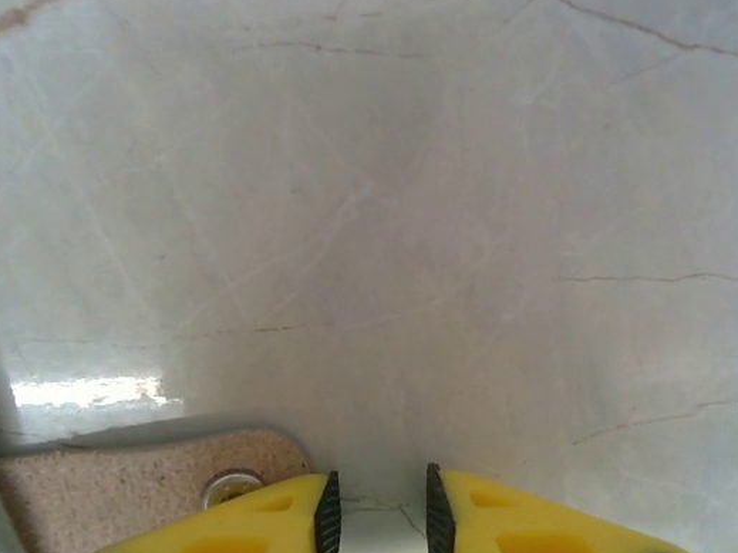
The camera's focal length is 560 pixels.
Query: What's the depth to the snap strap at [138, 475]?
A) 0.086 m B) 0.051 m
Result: A
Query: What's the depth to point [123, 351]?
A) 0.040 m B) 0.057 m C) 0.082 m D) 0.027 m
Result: C
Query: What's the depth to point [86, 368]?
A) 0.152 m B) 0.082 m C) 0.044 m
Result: B
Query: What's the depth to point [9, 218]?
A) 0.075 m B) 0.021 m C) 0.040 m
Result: A
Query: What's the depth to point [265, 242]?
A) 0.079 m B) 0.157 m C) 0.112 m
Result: A
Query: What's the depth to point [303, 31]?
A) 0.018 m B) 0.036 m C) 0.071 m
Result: C
